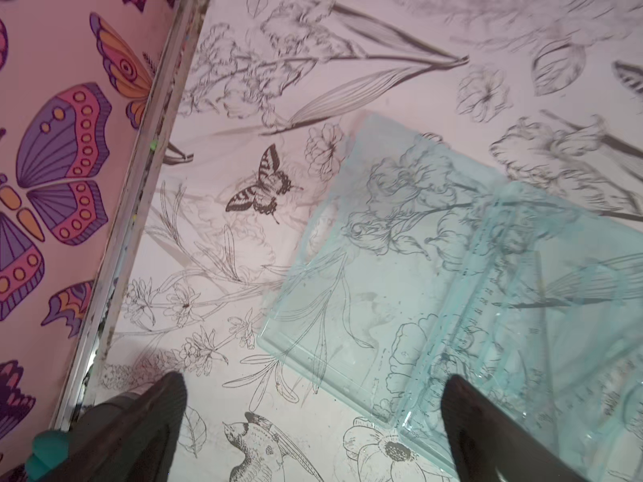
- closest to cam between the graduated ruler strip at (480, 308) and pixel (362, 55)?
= graduated ruler strip at (480, 308)
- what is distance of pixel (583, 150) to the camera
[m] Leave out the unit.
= 0.273
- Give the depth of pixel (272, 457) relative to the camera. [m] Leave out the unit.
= 0.267
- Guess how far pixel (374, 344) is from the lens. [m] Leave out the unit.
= 0.271
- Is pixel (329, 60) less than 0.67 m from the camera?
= Yes.
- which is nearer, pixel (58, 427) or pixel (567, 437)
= pixel (567, 437)
